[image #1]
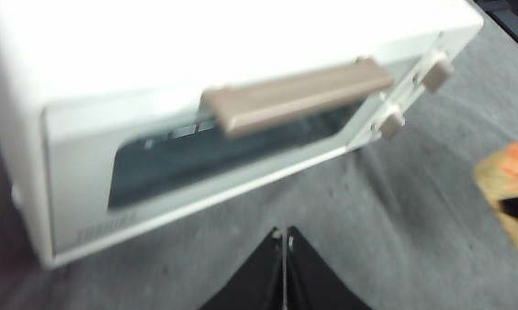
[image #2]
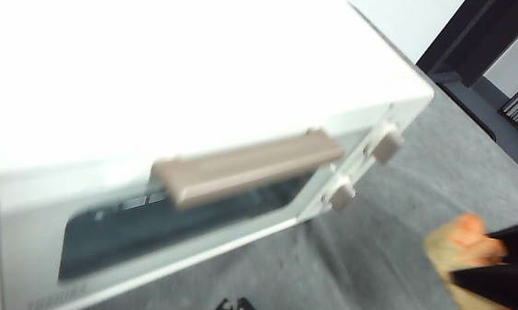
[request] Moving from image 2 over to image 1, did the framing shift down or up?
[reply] down
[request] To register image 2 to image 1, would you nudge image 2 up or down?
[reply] up
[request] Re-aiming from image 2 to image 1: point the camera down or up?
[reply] down
